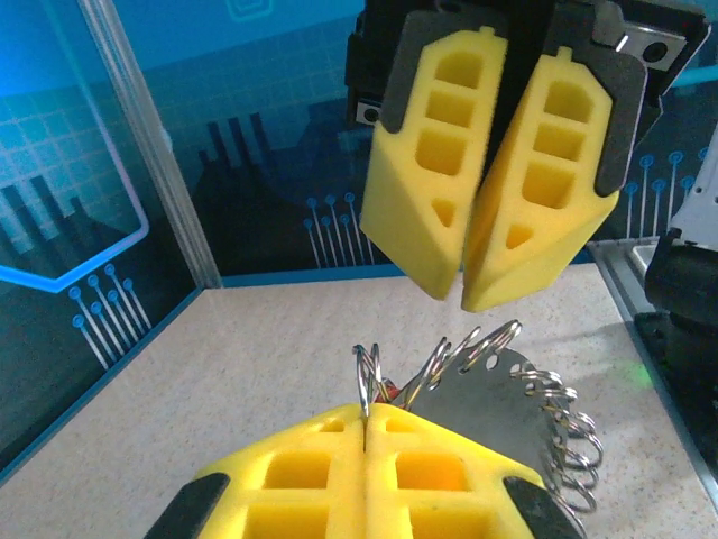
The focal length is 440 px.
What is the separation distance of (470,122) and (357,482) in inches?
3.10

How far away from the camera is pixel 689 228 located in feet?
1.201

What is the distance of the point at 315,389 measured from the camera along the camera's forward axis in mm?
537

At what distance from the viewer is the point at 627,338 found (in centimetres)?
49.8

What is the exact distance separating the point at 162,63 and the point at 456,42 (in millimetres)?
784

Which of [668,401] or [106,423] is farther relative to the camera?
[106,423]

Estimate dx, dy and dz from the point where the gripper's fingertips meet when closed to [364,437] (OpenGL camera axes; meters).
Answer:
(0.000, 0.005, 0.018)

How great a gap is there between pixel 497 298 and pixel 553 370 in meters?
0.439

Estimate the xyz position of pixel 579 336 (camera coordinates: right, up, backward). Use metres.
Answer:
(0.264, -0.081, -0.519)

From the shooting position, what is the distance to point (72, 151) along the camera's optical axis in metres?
0.663

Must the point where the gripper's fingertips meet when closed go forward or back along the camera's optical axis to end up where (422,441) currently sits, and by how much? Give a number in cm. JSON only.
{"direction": "back", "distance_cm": 1.9}

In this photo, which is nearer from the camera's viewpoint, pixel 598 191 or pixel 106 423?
pixel 598 191

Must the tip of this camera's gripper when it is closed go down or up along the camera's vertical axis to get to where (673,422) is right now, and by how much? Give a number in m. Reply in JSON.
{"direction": "down", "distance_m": 0.105}

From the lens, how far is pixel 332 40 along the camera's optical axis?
0.660 meters

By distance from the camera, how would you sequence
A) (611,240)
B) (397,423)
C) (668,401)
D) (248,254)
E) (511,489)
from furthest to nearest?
1. (248,254)
2. (611,240)
3. (668,401)
4. (397,423)
5. (511,489)

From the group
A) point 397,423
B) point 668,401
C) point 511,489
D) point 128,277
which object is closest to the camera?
point 511,489

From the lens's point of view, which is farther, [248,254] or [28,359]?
[248,254]

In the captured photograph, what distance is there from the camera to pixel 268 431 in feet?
1.601

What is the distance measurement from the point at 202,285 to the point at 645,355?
779 millimetres

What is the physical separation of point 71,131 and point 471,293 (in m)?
0.765

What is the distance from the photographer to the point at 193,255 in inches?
34.77

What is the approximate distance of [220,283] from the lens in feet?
3.011

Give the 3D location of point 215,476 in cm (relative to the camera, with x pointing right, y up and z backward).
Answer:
(-2.1, -3.0, -6.4)

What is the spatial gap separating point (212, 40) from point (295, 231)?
1.137 feet

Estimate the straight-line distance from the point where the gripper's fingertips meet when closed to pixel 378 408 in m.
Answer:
0.009

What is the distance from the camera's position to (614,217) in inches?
26.73

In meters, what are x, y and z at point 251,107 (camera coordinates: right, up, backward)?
(-0.182, 0.274, -0.738)
